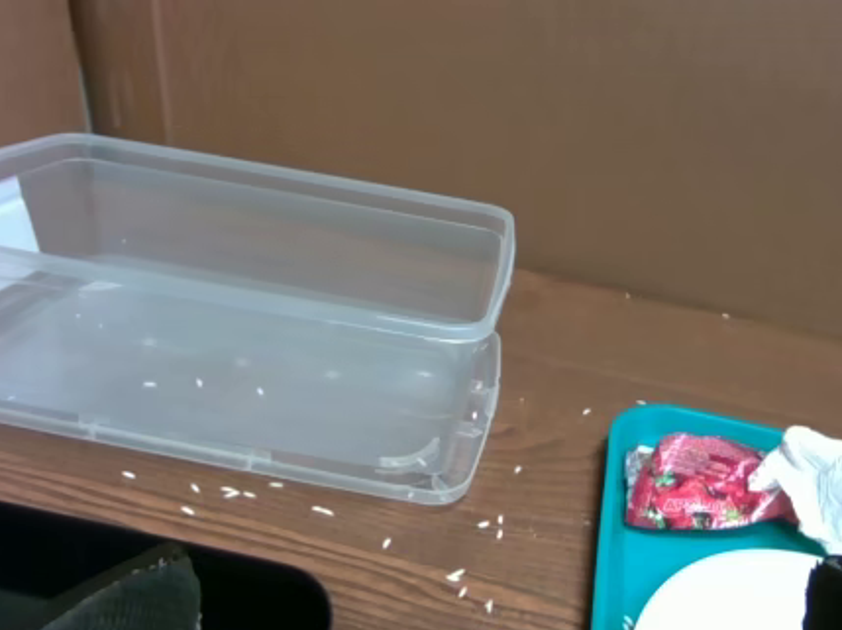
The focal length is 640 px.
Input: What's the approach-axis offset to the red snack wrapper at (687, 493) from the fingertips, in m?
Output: 0.204 m
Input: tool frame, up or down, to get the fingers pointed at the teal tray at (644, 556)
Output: down
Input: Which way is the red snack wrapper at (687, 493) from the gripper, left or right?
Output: right
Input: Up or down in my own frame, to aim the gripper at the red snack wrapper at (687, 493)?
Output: down
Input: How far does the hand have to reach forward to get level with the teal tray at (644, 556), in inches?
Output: 6.9 in
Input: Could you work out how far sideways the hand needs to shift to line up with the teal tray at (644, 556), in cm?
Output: right 7.2 cm
